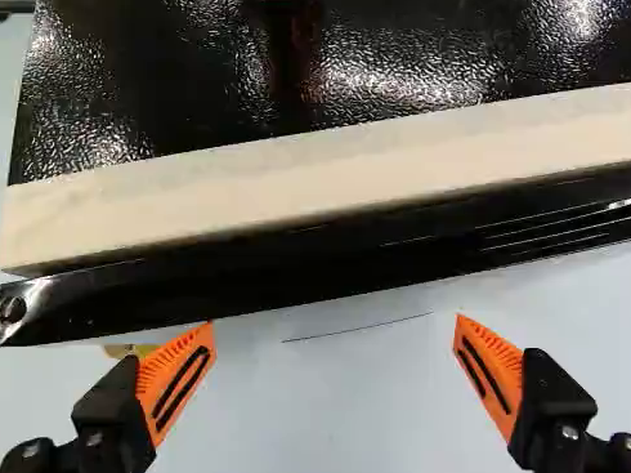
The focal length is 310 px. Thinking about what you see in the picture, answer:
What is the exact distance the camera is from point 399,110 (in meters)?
0.186

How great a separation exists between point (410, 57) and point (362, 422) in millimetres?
872

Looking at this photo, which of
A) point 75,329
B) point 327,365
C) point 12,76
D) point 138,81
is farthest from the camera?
point 12,76

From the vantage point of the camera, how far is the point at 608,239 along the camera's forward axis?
16.9cm

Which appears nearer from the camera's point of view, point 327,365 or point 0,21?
point 327,365

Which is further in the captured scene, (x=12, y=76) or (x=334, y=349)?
(x=12, y=76)

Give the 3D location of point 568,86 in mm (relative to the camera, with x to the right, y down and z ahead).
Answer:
(154, -91, 183)

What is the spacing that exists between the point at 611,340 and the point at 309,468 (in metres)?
0.959

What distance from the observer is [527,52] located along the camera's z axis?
0.194 m

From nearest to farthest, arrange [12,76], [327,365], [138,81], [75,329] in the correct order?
[75,329], [138,81], [327,365], [12,76]

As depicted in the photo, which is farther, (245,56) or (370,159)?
(245,56)

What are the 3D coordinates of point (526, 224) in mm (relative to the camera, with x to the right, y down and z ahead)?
(119, -6, 167)

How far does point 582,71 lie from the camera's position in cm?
18.6

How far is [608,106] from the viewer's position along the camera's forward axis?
6.86 inches

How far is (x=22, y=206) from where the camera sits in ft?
0.578

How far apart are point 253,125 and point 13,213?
139mm

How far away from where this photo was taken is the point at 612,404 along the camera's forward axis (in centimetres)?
78.3

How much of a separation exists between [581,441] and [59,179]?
0.271m

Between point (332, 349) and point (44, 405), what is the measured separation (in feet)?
2.776

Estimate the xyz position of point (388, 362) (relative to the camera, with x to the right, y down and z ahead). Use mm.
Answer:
(212, 366, 851)

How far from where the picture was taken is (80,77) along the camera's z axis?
20.8 centimetres

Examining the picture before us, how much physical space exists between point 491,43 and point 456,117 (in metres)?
0.066

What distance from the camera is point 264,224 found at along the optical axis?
0.166 m
